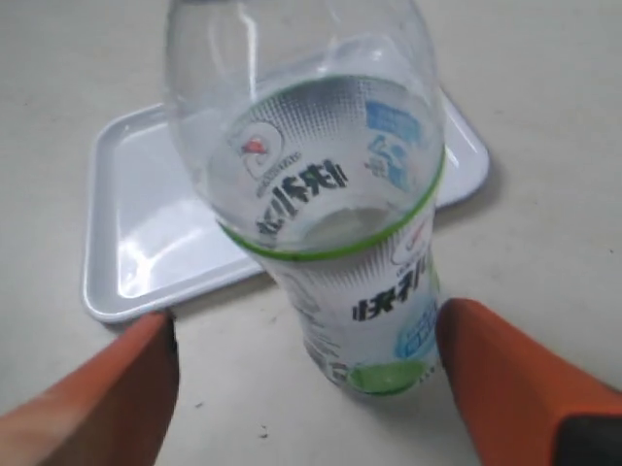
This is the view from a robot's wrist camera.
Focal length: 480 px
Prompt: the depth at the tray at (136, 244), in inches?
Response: About 13.2in.

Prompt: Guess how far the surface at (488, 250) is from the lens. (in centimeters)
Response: Estimated at 27.3cm.

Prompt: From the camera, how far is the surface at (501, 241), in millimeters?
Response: It's 274mm away.

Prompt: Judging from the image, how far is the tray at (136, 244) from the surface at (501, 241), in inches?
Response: approx 9.4in

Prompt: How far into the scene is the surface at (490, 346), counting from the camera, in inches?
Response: 3.7in from the camera.

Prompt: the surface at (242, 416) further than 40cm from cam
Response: No

